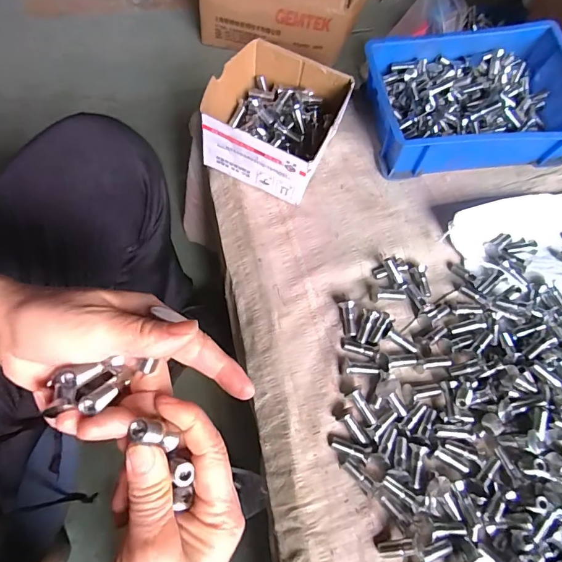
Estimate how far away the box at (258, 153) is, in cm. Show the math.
Edges: (298, 54), (240, 182)
True size: about 16.8 cm
Apparent size = sqrt((298 - 240)^2 + (182 - 54)^2) = 141 px
Focal length: about 420 px
Depth = focal length * true size / apparent size = 420 * 16.8 / 141 = 50.0 cm
